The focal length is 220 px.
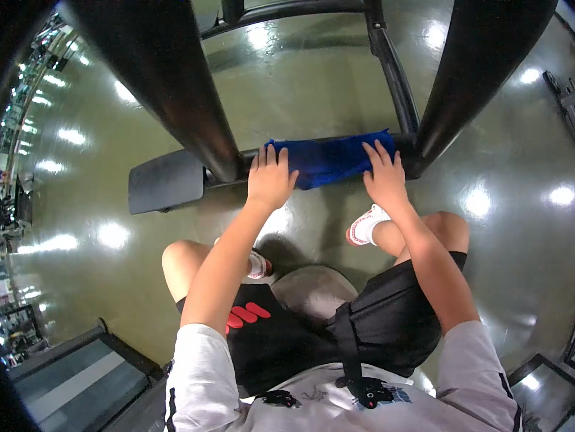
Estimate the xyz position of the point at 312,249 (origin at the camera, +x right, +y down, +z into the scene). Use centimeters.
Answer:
(9.0, 11.9, 78.5)

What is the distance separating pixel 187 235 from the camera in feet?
2.803

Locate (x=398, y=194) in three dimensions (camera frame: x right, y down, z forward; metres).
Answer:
(0.198, -0.040, 0.359)

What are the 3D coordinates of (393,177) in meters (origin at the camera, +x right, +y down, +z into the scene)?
(0.197, -0.075, 0.376)

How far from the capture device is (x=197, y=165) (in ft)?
1.539

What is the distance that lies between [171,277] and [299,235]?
0.496 metres

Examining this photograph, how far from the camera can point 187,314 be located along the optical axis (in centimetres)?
24.6

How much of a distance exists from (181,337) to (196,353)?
3.4 centimetres

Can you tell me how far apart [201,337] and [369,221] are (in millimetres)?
562

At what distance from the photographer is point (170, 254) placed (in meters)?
0.388

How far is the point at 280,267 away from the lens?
0.800 meters

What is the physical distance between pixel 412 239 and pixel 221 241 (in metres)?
0.296

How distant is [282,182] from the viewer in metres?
0.395

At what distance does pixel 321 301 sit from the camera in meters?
0.437

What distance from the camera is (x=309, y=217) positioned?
0.785 meters

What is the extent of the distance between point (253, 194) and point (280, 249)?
456 mm

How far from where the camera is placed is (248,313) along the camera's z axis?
0.361 m
